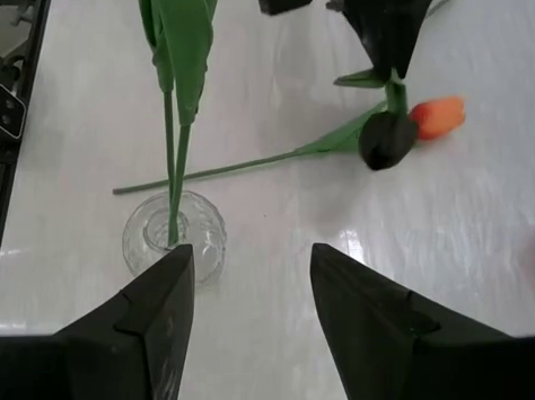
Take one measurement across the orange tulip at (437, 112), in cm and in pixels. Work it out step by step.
True size ≈ 3.1 cm
Opposite edges: (433, 100), (445, 134)
Size in the image = √((445 − 433)² + (134 − 100)²) = 36 px
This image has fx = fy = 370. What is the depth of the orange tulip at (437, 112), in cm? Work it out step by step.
Depth = focal length × true size / size in the image = 370 × 3.1 / 36 = 31.9 cm
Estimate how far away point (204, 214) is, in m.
0.33
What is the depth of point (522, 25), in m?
0.37
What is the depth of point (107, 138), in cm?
37.2
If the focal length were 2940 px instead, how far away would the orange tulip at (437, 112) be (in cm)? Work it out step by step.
Depth = focal length × true size / size in the image = 2940 × 3.1 / 36 = 253.2 cm
